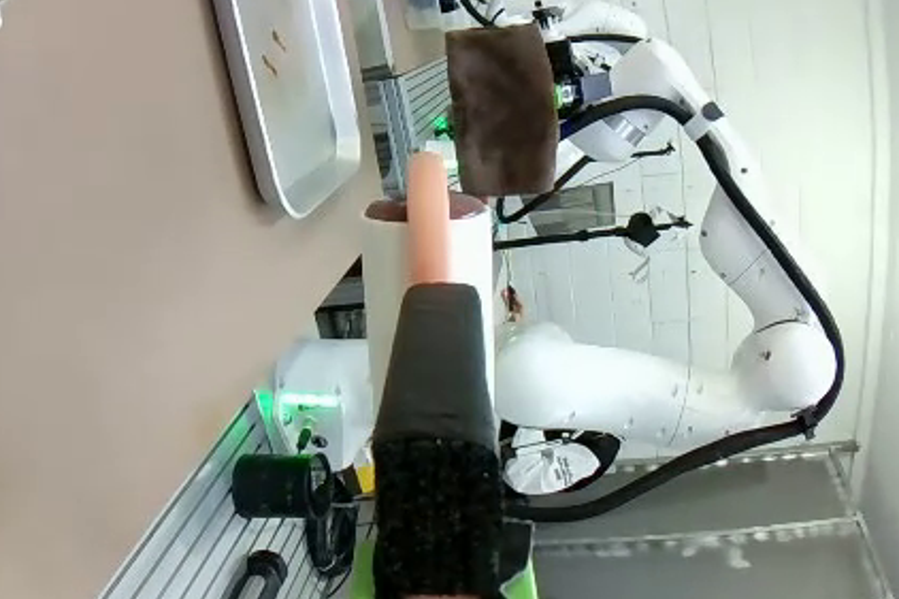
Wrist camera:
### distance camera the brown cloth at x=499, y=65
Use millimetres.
approximately 689 mm

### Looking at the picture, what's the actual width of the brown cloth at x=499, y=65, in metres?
approximately 0.098 m

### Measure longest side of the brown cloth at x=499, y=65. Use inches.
approximately 6.2 in

